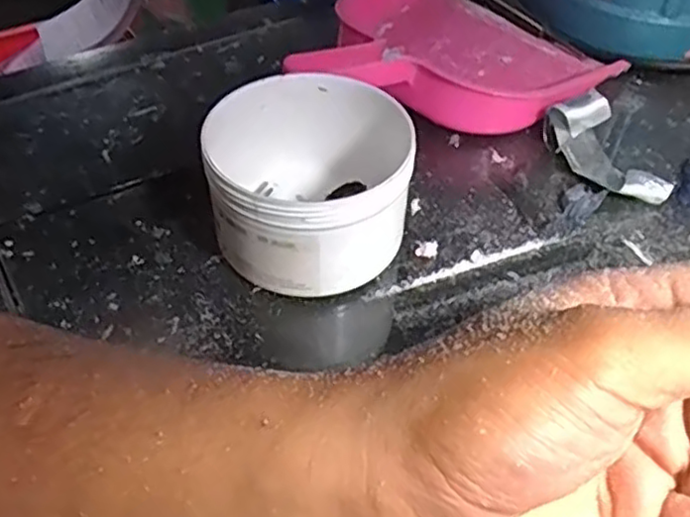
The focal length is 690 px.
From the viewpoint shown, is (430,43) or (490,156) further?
(430,43)

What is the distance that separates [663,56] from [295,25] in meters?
0.239

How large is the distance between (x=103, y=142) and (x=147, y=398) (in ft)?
0.783

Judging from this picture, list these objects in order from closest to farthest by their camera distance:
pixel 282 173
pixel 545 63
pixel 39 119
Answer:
pixel 282 173 < pixel 39 119 < pixel 545 63

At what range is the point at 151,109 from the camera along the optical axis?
1.309ft

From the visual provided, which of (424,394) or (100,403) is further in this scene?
(100,403)

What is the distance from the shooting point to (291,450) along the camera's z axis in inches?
6.43

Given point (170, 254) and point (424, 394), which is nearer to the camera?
point (424, 394)

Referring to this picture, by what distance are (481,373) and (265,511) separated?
0.061m

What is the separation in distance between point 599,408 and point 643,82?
0.350 m

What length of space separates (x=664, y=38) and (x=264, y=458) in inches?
15.45

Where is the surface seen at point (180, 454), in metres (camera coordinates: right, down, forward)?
(-0.040, 0.048, 0.171)

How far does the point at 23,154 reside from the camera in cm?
37.7

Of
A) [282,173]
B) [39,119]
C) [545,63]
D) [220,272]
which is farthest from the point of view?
[545,63]

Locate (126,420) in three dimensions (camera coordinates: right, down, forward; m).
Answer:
(-0.056, 0.041, 0.177)

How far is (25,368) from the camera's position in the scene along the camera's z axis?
7.70 inches

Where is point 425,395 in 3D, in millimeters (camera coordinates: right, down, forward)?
(18, 31, 157)

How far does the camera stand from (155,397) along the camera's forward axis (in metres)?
0.178

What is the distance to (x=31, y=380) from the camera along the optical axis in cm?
19.3

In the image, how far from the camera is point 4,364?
19.9 centimetres

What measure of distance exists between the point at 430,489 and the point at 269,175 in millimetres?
230

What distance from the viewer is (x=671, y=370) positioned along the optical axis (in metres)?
0.149

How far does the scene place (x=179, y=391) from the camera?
0.179 m
